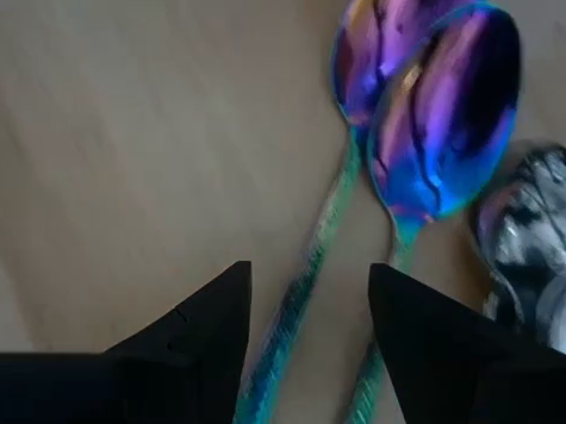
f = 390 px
From where the picture was taken, the point at (496,101) is about 4.4 inches away.
The point at (480,67) and the point at (437,398) are 3.5 inches apart.
Between the point at (437,398) and the point at (480,67), the one that comes first in depth is the point at (437,398).
Between the point at (125,357) and the point at (350,105), the one closer to the camera is the point at (125,357).
From where the picture was taken, the point at (36,254) is about 4.6 inches away.
The point at (61,45) is at a depth of 5.0 inches.
